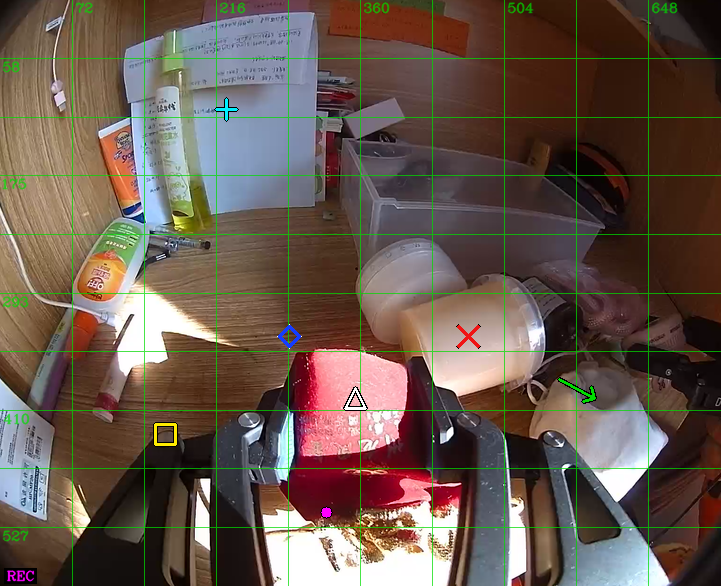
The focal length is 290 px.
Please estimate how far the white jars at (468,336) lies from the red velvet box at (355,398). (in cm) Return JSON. {"estimate_cm": 6.7}
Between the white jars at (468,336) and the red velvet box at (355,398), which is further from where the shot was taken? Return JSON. {"estimate": "white jars"}
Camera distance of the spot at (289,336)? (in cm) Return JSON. {"estimate_cm": 18.8}
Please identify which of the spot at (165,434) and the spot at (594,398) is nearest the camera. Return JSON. {"estimate": "spot at (165,434)"}
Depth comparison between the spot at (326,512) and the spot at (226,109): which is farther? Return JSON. {"estimate": "spot at (226,109)"}
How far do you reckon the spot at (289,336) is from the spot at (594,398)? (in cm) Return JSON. {"estimate_cm": 19.6}
